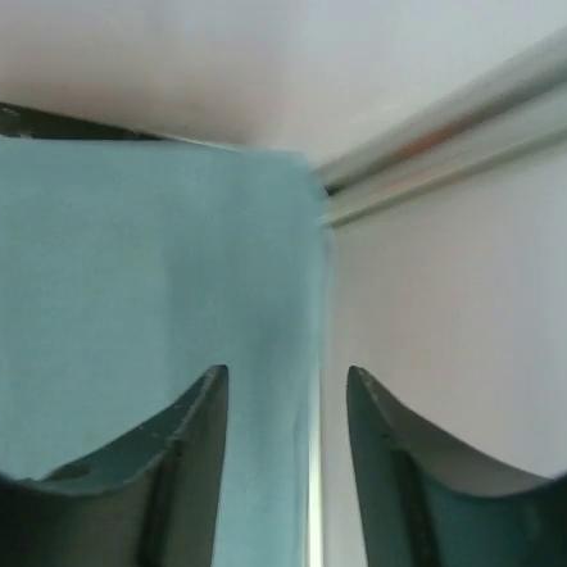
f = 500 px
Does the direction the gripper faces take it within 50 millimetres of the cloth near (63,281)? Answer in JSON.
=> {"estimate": false}
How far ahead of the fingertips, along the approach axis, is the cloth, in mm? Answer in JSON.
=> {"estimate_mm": 63}
